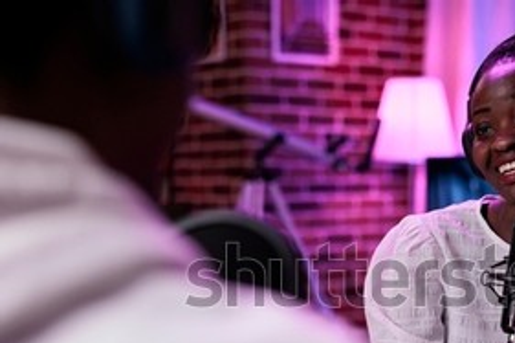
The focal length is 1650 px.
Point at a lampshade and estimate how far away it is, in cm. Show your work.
Position in the image: (415, 121)
Edges: (413, 162), (415, 77)
Span in pixels = √((415 − 413)² + (162 − 77)²) = 85 px
Physical span ≈ 21.5 cm
Depth = focal length × physical span / span in pixels = 1650 × 21.5 / 85 = 417.4 cm
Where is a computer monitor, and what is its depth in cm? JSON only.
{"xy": [471, 186], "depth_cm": 356.5}
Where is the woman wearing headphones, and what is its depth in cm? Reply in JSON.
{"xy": [470, 252], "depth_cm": 223.8}
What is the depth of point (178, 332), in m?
1.121
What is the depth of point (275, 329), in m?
1.137
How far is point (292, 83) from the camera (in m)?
4.264
